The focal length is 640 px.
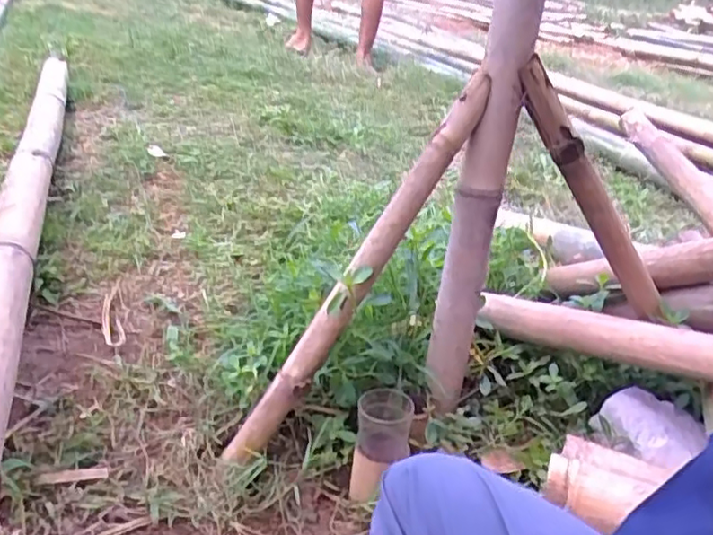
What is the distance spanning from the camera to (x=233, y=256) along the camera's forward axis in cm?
113.5

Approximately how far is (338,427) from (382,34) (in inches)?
82.74

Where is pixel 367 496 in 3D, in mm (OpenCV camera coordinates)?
(14, 283, 796)

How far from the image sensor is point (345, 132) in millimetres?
1747

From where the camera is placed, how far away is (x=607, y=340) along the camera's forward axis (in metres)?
0.878

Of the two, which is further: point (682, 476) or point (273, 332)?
point (273, 332)

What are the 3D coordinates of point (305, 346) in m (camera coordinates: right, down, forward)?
(-0.062, 0.096, 0.783)

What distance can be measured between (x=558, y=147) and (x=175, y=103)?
1357mm

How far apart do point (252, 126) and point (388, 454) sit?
44.64 inches

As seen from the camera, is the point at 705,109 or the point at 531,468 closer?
the point at 531,468

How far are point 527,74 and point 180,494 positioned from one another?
632 millimetres

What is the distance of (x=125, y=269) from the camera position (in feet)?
3.552

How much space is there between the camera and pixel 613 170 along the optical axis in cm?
175.3

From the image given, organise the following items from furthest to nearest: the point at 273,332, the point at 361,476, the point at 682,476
the point at 273,332 > the point at 361,476 > the point at 682,476

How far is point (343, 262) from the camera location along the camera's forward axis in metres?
1.138

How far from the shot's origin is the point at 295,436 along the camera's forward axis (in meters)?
0.877

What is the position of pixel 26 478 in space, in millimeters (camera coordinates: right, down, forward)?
(-381, 244, 744)

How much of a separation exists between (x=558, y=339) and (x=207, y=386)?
1.634 feet

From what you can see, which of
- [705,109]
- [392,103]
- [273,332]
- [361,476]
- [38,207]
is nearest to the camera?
[361,476]

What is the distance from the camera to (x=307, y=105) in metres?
1.871

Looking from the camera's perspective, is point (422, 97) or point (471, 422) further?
point (422, 97)

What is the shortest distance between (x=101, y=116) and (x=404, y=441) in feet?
4.522

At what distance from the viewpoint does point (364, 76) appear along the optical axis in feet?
7.103
